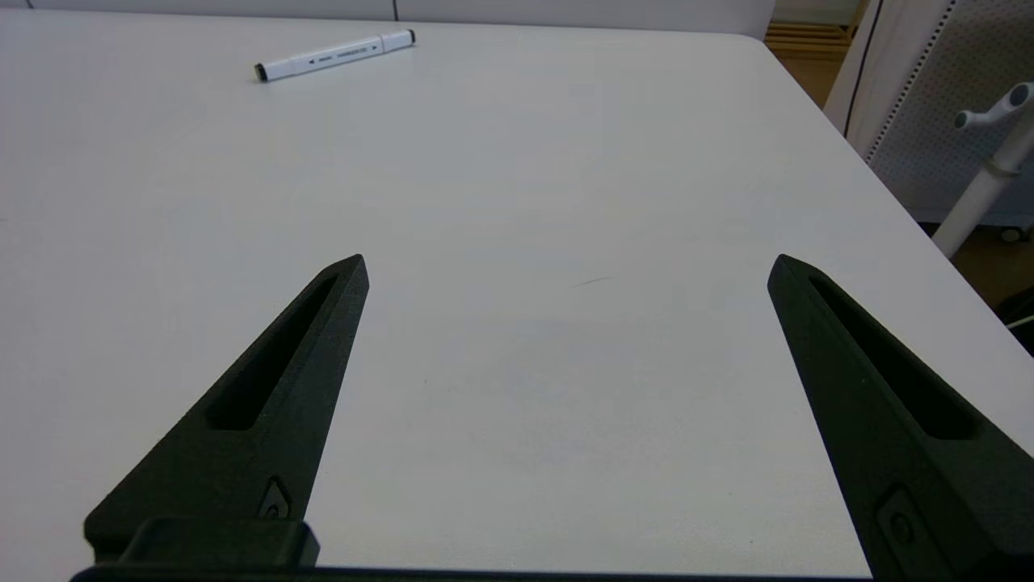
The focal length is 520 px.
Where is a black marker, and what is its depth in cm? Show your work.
Pixel: (334, 55)
Endpoints: (258, 74), (413, 37)
Size in pixels = √((413 - 258)² + (74 - 37)²) = 159 px
Actual size ≈ 16.7 cm
Distance from the camera = focal length × actual size / size in pixels = 520 × 16.7 / 159 = 54.6 cm
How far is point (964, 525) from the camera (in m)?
0.07
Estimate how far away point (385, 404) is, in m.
0.25
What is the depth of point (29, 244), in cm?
31.8
